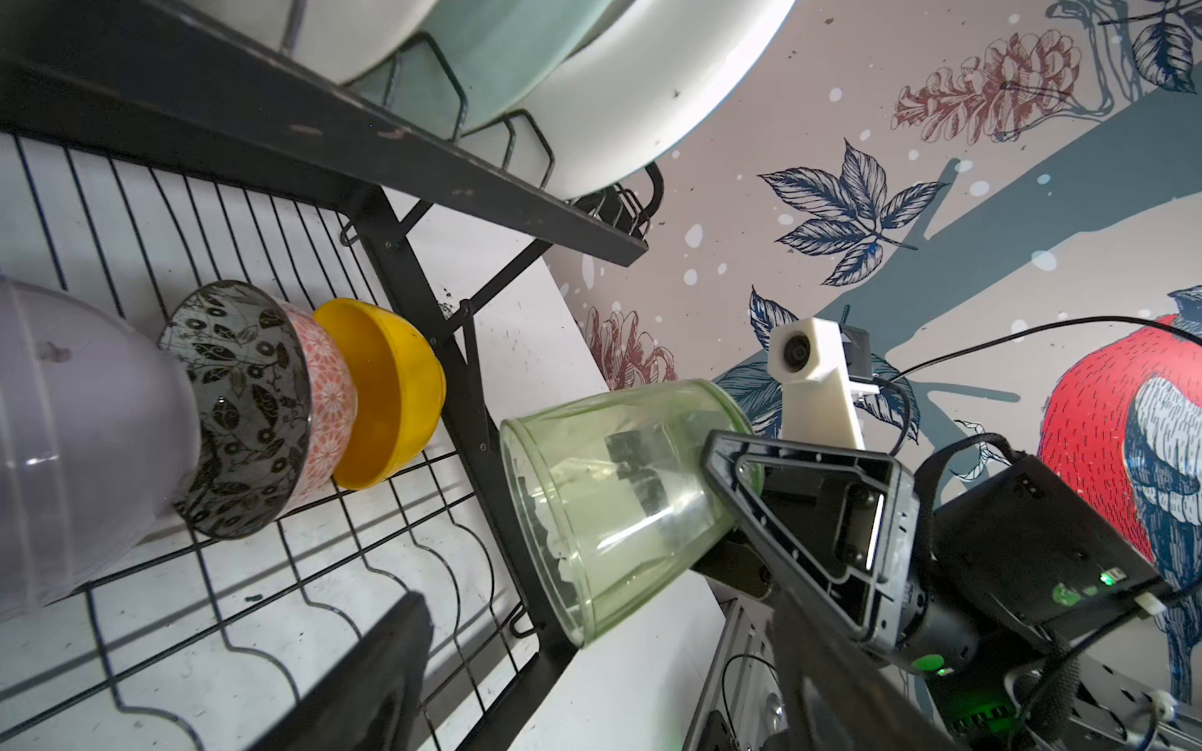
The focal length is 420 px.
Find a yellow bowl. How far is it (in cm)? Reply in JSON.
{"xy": [394, 366], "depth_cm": 24.2}
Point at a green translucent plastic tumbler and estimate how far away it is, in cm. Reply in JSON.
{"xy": [623, 514], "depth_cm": 14.2}
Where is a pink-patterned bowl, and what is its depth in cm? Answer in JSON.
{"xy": [335, 400], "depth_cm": 20.4}
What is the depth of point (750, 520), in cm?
15.1
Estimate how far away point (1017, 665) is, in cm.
20.4
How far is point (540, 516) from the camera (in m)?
0.142
